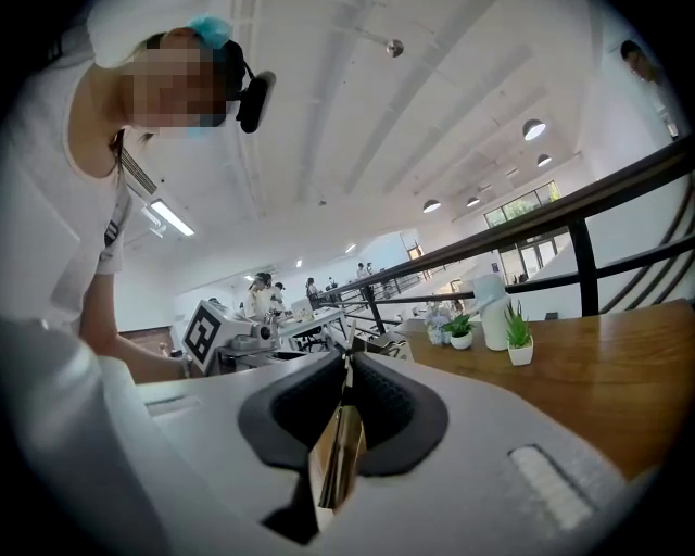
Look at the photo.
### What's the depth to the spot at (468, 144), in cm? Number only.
300.7

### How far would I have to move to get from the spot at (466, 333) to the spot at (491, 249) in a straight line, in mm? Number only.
332

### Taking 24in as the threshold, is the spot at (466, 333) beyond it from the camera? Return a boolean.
false

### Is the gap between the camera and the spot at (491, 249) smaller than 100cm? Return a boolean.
true

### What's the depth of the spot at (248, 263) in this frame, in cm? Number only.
369.7

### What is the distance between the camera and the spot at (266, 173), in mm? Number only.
2677

